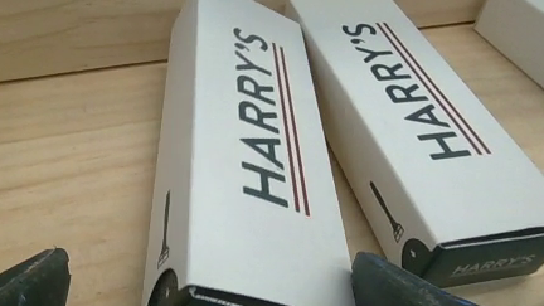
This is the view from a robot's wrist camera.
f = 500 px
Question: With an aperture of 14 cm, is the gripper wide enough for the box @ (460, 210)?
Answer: yes

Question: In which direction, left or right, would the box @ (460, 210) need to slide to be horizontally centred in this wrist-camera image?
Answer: left

